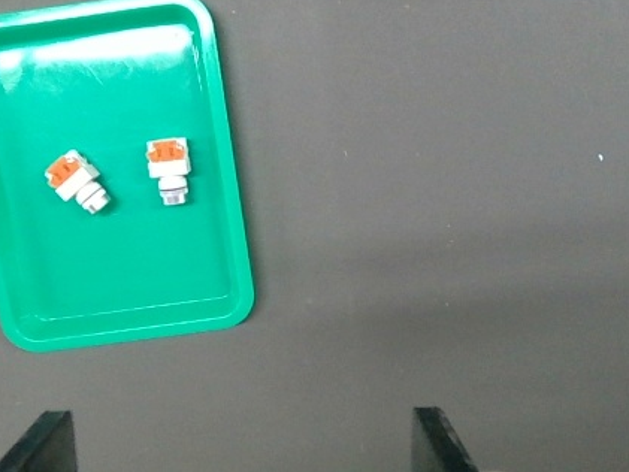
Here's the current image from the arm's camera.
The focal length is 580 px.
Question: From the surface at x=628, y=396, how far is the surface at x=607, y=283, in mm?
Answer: 140 mm

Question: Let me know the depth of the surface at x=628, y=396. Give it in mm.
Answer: 672 mm

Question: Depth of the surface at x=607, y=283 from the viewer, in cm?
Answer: 64.0 cm

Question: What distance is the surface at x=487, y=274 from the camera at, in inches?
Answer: 24.8 in

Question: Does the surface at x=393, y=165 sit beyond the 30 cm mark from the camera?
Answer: Yep

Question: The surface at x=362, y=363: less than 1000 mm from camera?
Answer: Yep

